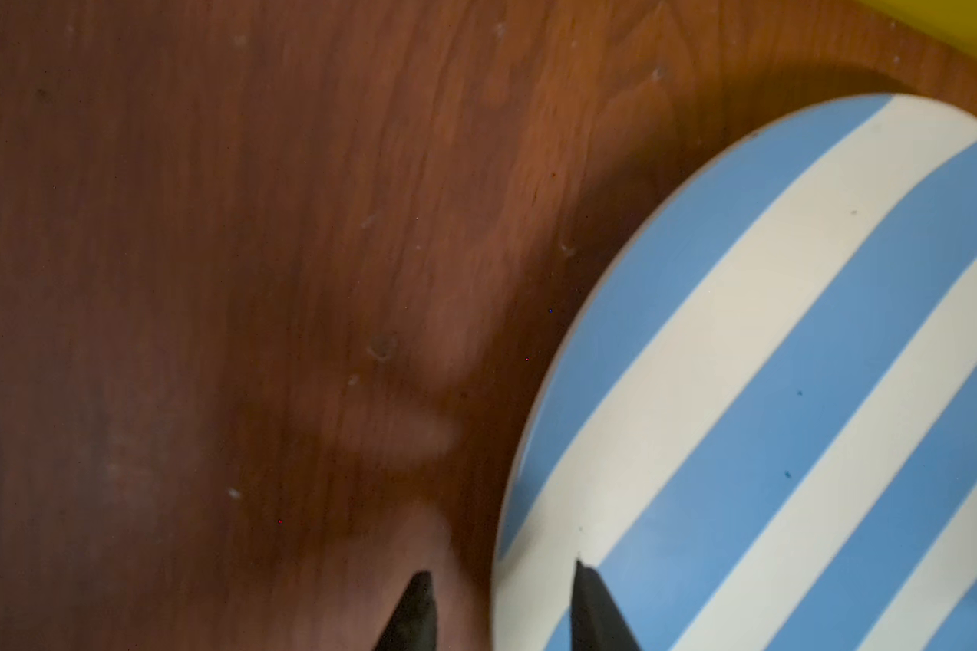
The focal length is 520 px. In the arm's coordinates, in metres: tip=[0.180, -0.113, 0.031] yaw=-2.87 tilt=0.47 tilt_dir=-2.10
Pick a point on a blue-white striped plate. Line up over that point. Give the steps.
Blue-white striped plate: pixel (798, 442)
Spot straight below the gripper: (466, 525)
Gap right in the image ≈ 0.087 m
Gap up in the image ≈ 0.010 m
Image right, in the arm's axes = (cos(yaw), sin(yaw)) = (cos(-2.87), sin(-2.87)) = (-0.963, -0.268)
Image up, in the arm's axes = (-sin(yaw), cos(yaw)) = (0.268, -0.963)
Move = gap right × image right + gap up × image up = 0.087 × (-0.963, -0.268) + 0.010 × (0.268, -0.963) = (-0.081, -0.033) m
Target = tip + move = (0.180, -0.113) + (-0.081, -0.033) = (0.099, -0.146) m
Distance to move = √((-0.081)² + (-0.033)²) = 0.087 m
Lined up already (within 0.02 m)? 0.087 ≥ 0.02, so no
